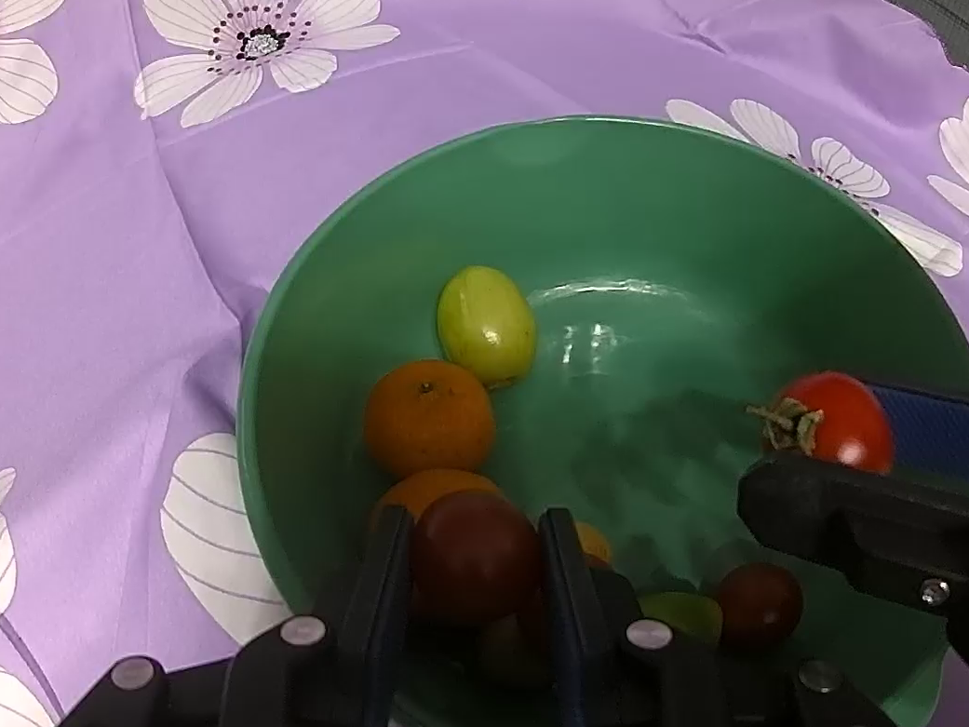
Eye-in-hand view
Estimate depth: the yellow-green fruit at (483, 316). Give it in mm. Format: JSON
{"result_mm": 200}
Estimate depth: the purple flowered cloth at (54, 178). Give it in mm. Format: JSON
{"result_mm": 315}
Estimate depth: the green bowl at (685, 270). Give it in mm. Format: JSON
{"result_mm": 221}
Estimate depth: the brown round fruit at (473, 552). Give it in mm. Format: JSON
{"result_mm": 106}
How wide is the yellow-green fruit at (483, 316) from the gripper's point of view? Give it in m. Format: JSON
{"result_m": 0.034}
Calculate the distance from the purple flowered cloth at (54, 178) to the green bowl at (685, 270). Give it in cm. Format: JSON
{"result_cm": 42.5}
